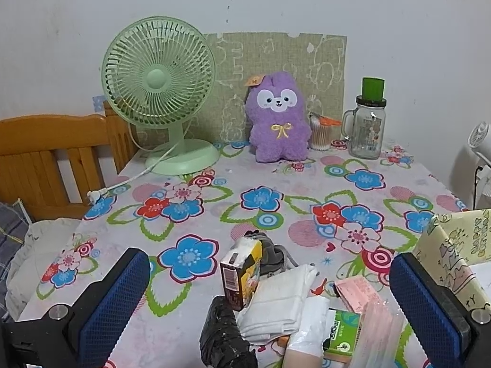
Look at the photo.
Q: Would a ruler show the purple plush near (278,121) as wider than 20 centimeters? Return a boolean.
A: false
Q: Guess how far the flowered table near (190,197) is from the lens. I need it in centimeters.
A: 52.0
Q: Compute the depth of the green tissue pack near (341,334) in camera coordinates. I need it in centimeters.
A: 24.0
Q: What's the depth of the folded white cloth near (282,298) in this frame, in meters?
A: 0.258
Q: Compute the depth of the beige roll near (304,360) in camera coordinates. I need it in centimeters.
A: 20.7
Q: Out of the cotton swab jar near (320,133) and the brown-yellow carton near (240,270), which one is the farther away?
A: cotton swab jar
